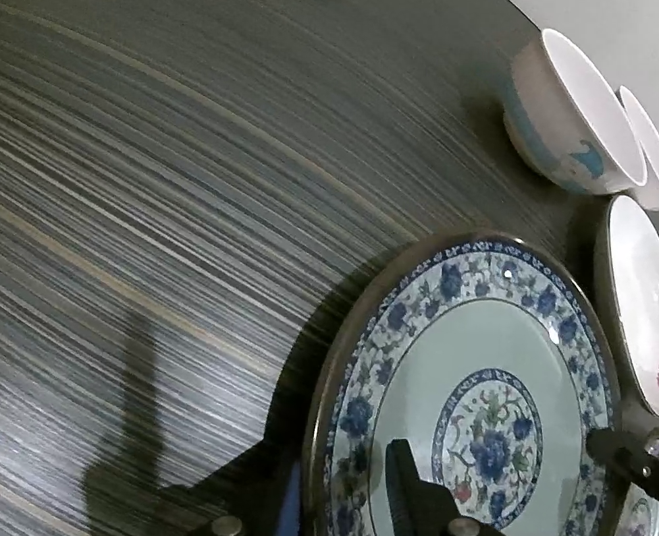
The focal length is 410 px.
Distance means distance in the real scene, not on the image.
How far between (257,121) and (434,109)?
0.363ft

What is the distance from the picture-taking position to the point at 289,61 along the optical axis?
183mm

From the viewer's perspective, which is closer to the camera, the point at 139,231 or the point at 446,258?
the point at 139,231

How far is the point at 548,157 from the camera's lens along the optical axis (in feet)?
0.679

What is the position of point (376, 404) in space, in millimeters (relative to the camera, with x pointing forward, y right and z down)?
(136, 17, 48)

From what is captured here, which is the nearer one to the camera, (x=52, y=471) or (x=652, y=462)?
(x=52, y=471)

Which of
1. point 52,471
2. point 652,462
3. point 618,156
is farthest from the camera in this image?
point 618,156

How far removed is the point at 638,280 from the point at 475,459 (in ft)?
0.849

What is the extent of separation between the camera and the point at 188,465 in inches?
4.48

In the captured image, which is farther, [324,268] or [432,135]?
[432,135]

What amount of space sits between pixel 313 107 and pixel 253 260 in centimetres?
8.3

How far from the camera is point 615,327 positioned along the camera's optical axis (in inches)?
8.27

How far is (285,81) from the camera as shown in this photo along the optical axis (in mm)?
178

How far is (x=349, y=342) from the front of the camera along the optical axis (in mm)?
131

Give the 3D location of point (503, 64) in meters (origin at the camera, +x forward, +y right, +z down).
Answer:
(0.291, 0.142, -0.180)

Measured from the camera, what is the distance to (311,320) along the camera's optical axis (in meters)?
0.149

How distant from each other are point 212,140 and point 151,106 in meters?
0.031

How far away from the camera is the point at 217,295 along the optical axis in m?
0.136

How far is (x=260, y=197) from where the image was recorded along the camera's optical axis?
154mm

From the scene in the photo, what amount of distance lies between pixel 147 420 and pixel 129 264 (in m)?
0.052

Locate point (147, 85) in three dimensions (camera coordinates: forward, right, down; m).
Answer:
(0.146, -0.076, -0.080)

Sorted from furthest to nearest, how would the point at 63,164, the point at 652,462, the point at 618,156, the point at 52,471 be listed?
the point at 618,156
the point at 652,462
the point at 63,164
the point at 52,471

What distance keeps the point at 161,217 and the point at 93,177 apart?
0.105 feet
